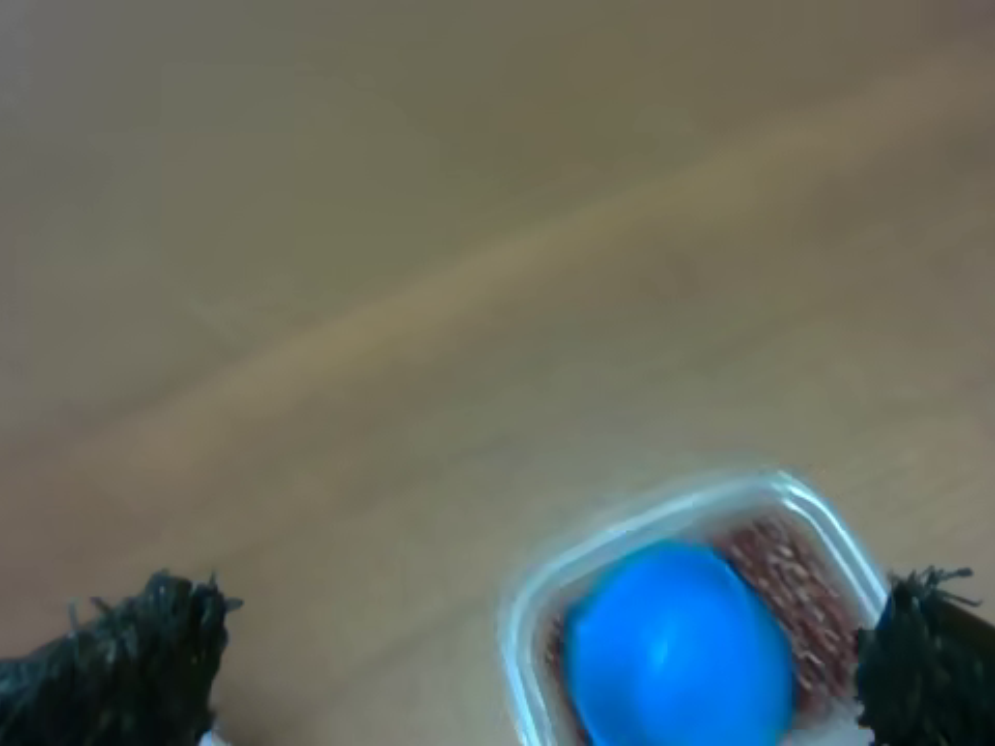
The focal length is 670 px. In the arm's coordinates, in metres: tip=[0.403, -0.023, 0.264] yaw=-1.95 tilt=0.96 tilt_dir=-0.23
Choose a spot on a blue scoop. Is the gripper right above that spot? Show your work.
Blue scoop: at (676, 662)
Spot straight below the gripper: (664, 706)
Offset right in the picture ≈ 0.006 m
Offset up in the picture ≈ 0.017 m
Picture right, in the arm's axes = (cos(yaw), sin(yaw)) = (cos(-1.95), sin(-1.95)) = (-0.370, -0.929)
Picture up, in the arm's axes = (-sin(yaw), cos(yaw)) = (0.929, -0.370)
Move = offset right · picture right + offset up · picture up = 0.006 · (-0.370, -0.929) + 0.017 · (0.929, -0.370) = (0.014, -0.012) m
Target = tip + move = (0.403, -0.023) + (0.014, -0.012) = (0.417, -0.035) m
Distance to move = √(0.014² + (-0.012)²) = 0.018 m
Lined up (within 0.02 m)? 0.018 < 0.02, so yes
